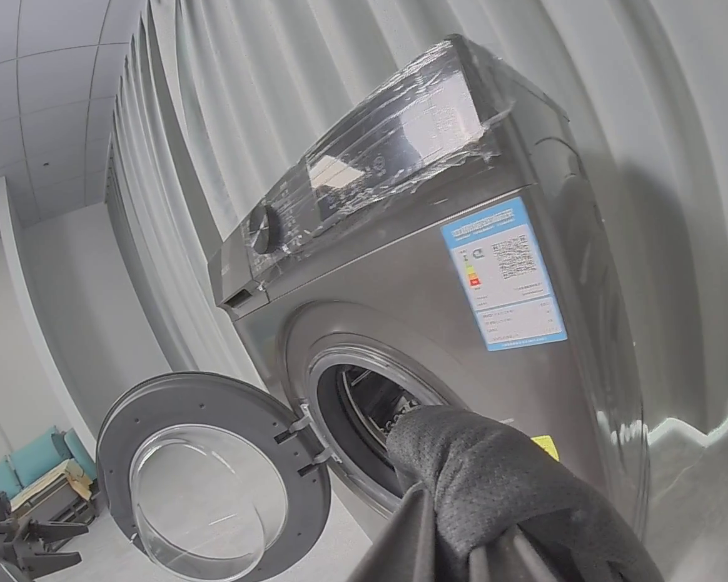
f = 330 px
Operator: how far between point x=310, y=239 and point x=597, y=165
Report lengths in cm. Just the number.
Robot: 62.4
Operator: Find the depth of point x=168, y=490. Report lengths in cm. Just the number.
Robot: 50.9
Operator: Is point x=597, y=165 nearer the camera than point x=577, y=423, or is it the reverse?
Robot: point x=577, y=423
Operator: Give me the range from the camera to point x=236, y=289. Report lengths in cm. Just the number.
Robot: 51.6
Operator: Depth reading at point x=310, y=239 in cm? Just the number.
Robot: 33.9
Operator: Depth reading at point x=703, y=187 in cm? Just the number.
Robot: 41.4
